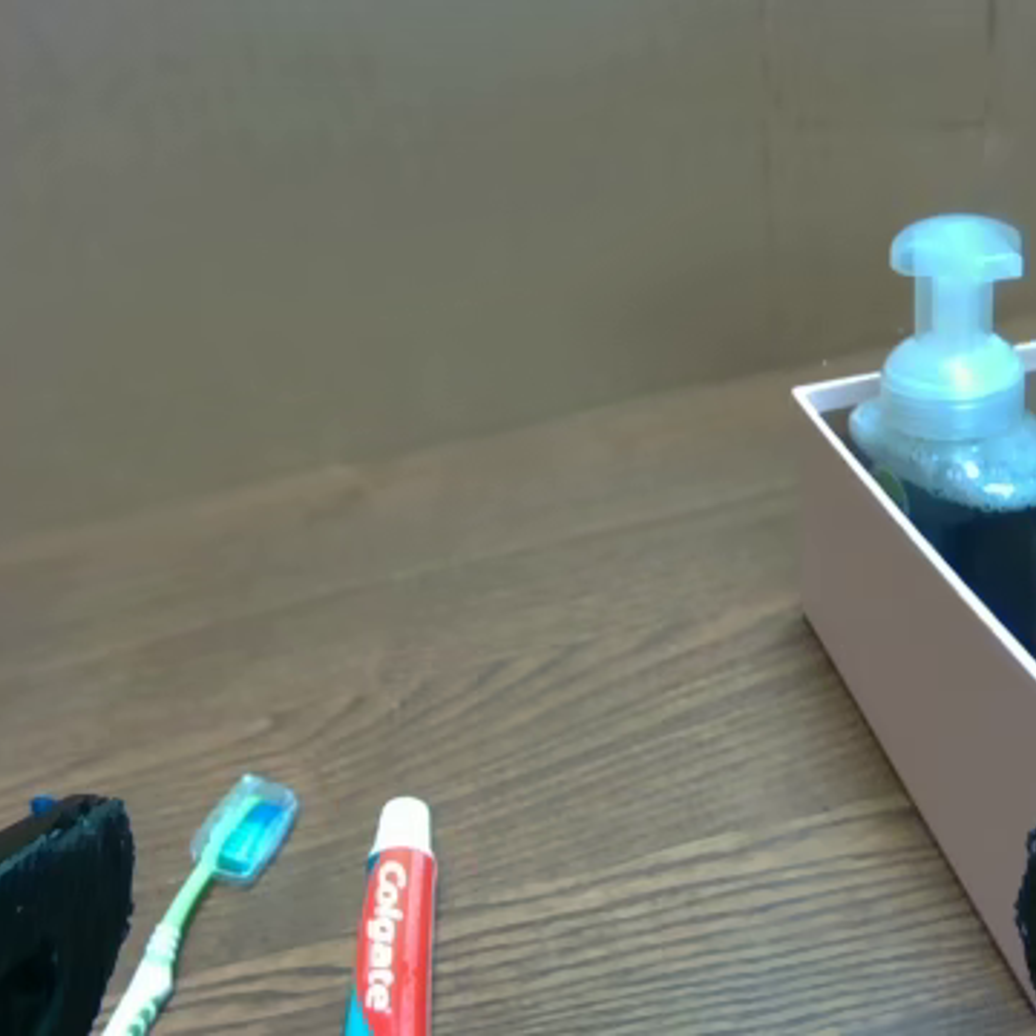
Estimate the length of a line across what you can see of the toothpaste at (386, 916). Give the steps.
Actual span ≈ 2.1 cm
Opposite edges: (360, 915), (432, 918)
Apparent span = √((432 − 360)² + (918 − 915)²) = 72 px
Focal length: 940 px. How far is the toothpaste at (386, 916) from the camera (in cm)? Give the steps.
Distance from the camera = focal length × actual span ÷ apparent span = 940 × 2.1 ÷ 72 = 27.4 cm
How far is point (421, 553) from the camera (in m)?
0.493
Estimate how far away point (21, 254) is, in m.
0.518
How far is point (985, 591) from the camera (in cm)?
28.0
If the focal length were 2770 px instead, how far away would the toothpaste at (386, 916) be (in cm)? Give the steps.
Distance from the camera = focal length × actual span ÷ apparent span = 2770 × 2.1 ÷ 72 = 80.8 cm
